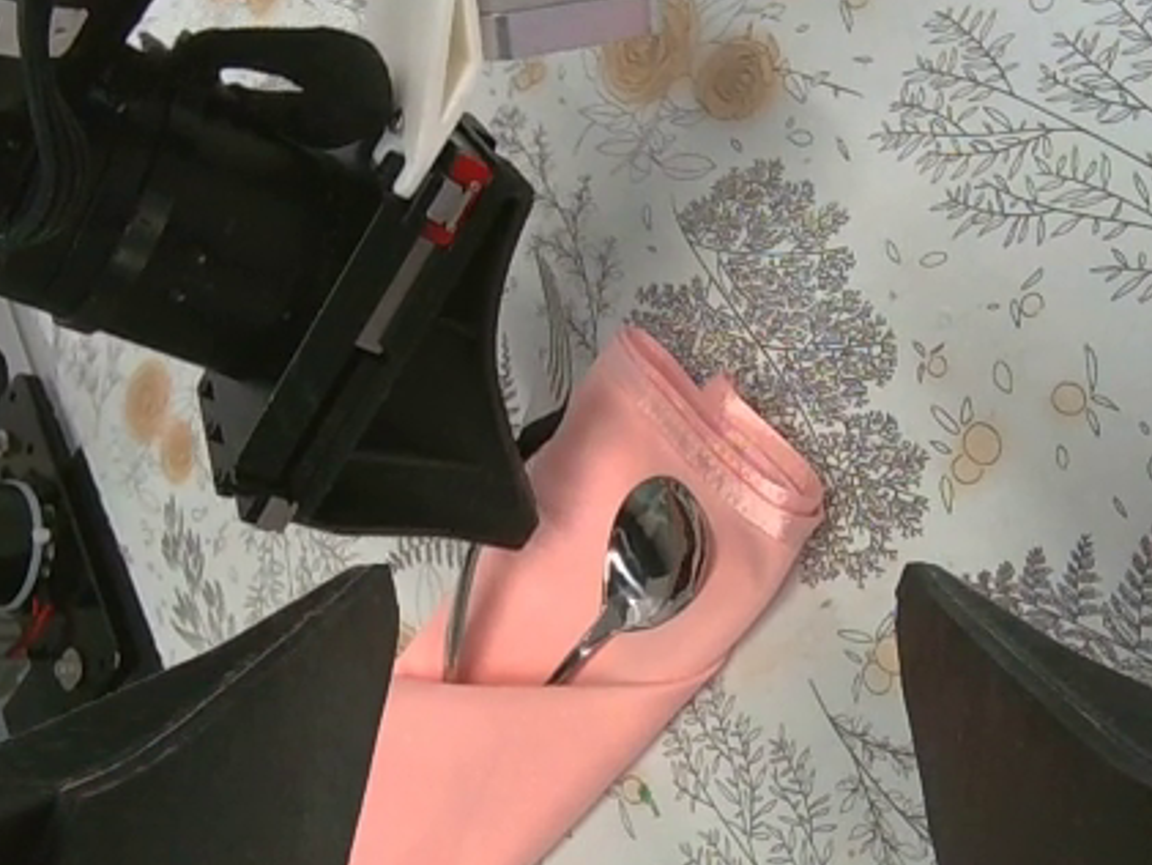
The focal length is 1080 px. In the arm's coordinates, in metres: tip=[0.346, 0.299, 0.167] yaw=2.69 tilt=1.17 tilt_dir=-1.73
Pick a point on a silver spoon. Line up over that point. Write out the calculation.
Silver spoon: at (660, 537)
Spot straight below the gripper: (986, 628)
Offset right in the image ≈ -0.087 m
Offset up in the image ≈ 0.028 m
Image right, in the arm's axes = (cos(yaw), sin(yaw)) = (cos(2.69), sin(2.69)) = (-0.900, 0.436)
Image up, in the arm's axes = (-sin(yaw), cos(yaw)) = (-0.436, -0.900)
Move = offset right × image right + offset up × image up = -0.087 × (-0.900, 0.436) + 0.028 × (-0.436, -0.900) = (0.066, -0.063) m
New position = tip + move = (0.346, 0.299) + (0.066, -0.063) = (0.412, 0.236) m
Distance to move = √(0.066² + (-0.063)²) = 0.091 m
Lined up before moving (within 0.02 m)? 0.091 ≥ 0.02, so no
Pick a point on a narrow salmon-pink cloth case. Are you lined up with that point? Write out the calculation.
Narrow salmon-pink cloth case: at (491, 762)
Spot straight below the gripper: (986, 628)
Offset right in the image ≈ -0.148 m
Offset up in the image ≈ -0.038 m
Image right, in the arm's axes = (cos(yaw), sin(yaw)) = (cos(2.69), sin(2.69)) = (-0.900, 0.436)
Image up, in the arm's axes = (-sin(yaw), cos(yaw)) = (-0.436, -0.900)
Move = offset right × image right + offset up × image up = -0.148 × (-0.900, 0.436) + (-0.038) × (-0.436, -0.900) = (0.150, -0.030) m
New position = tip + move = (0.346, 0.299) + (0.150, -0.030) = (0.496, 0.269) m
Distance to move = √(0.150² + (-0.030)²) = 0.153 m
Lined up (within 0.02 m)? 0.153 ≥ 0.02, so no
